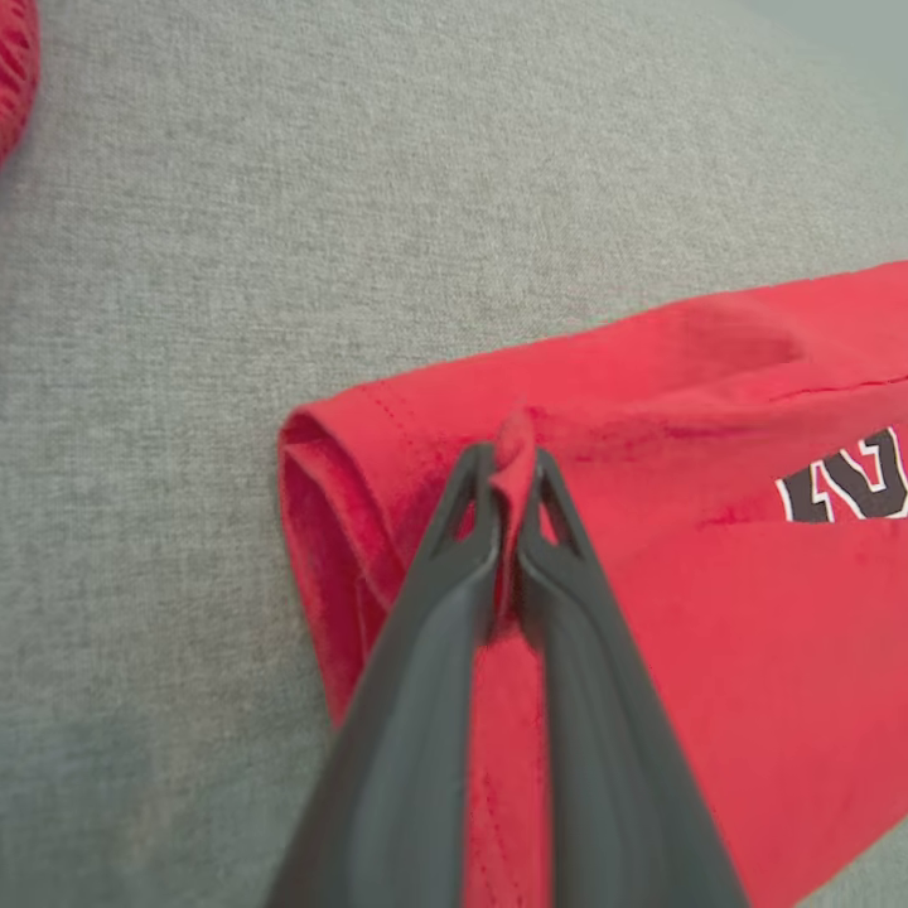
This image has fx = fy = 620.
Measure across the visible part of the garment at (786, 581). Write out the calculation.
True size ≈ 16.2 cm
Opposite edges: (715, 295), (855, 853)
Size in the image = √((855 − 715)² + (853 − 295)²) = 575 px
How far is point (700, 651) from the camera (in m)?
0.155
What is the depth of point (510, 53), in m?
0.197
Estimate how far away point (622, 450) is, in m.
0.144
